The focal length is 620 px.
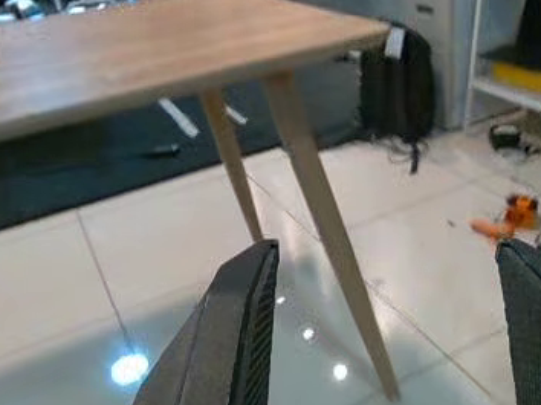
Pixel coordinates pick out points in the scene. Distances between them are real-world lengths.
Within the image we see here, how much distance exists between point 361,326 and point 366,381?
0.530ft

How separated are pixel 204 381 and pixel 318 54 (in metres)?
0.731

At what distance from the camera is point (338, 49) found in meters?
0.779

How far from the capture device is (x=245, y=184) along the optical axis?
4.474ft

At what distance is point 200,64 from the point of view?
2.455 ft

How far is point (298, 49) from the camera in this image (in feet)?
2.499

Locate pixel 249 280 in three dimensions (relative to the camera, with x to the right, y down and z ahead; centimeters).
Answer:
(-0.3, 1.1, 9.4)

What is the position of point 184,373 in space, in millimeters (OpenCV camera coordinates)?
(-10, 21, 78)

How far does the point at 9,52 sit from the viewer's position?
896mm

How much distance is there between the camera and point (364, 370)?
112.9 centimetres

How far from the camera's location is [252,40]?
81.8 centimetres

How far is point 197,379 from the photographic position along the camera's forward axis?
0.075 m

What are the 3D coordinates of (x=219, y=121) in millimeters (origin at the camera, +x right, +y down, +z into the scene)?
(-100, -164, 1251)

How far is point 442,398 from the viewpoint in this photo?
1048 millimetres
